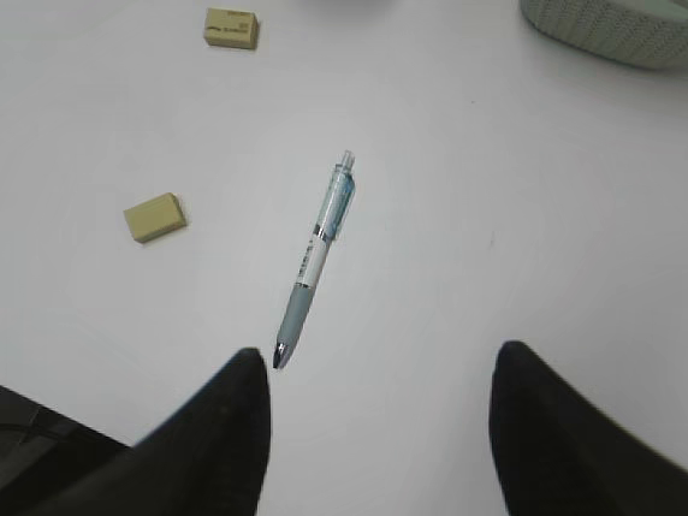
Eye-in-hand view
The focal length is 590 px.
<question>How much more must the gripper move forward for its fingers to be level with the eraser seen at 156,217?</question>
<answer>259 mm.</answer>
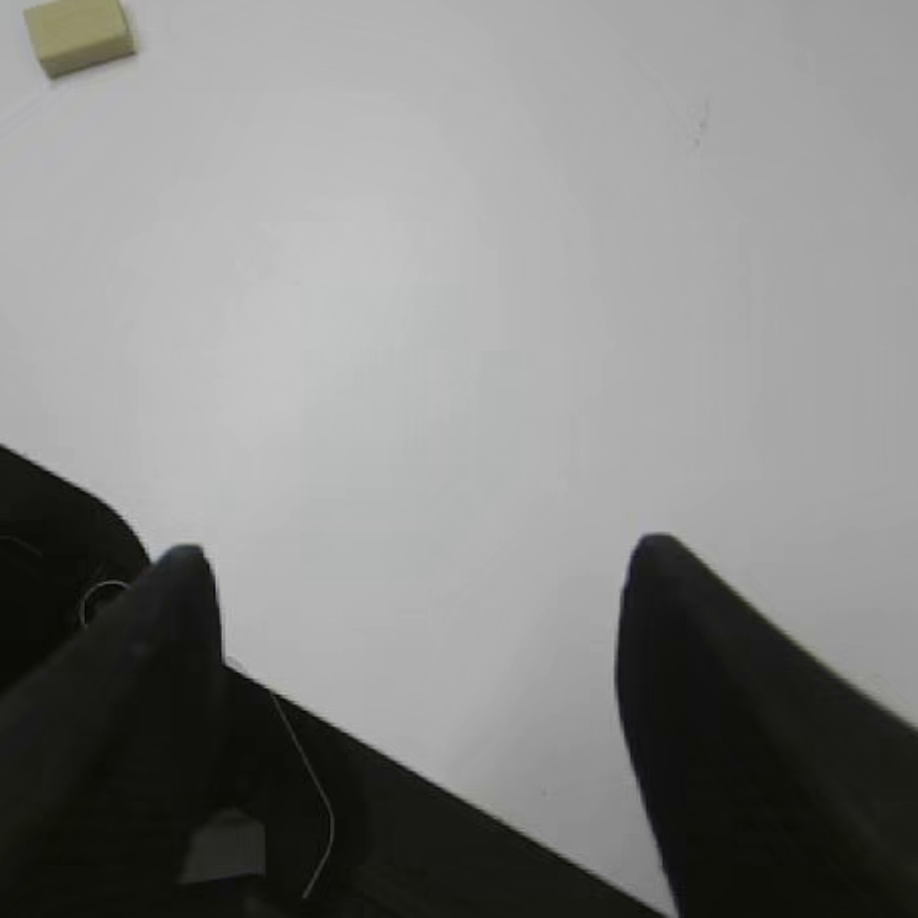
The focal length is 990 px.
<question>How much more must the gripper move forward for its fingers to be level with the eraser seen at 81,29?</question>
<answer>260 mm.</answer>
